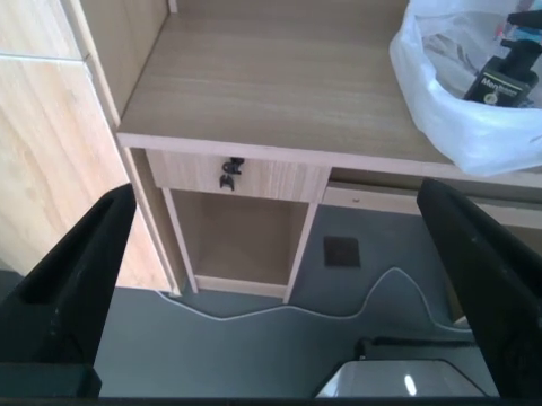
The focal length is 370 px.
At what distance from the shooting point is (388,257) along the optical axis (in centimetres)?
123.8

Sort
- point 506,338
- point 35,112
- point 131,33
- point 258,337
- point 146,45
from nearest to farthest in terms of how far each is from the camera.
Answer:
1. point 506,338
2. point 35,112
3. point 131,33
4. point 146,45
5. point 258,337

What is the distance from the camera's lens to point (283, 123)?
0.555 m

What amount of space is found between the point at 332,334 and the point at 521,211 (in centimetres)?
62.5

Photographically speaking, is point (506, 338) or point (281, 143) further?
point (281, 143)

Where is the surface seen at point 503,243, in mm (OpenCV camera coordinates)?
(60, 11, 103)

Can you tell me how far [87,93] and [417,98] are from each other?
1.411ft

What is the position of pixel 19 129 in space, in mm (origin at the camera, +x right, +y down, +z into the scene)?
(-375, -111, 533)

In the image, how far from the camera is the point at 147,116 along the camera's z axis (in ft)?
1.784

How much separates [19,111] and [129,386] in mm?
773

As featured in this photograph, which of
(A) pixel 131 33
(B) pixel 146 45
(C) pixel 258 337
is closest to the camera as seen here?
(A) pixel 131 33

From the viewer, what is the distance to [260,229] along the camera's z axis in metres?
1.111

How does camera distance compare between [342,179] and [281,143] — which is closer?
[281,143]

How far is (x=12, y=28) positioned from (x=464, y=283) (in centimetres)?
50.6

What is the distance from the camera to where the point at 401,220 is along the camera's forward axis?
4.363ft

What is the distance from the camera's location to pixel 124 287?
1112mm

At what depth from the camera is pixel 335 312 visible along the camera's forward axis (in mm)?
1124

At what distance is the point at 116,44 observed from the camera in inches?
19.86

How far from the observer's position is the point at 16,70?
44.9cm

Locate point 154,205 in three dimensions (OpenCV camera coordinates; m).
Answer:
(-0.226, 0.007, 0.711)

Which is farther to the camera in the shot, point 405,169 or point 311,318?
point 311,318

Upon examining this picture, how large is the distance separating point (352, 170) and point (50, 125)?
1.521 feet

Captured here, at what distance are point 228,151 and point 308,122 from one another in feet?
0.415
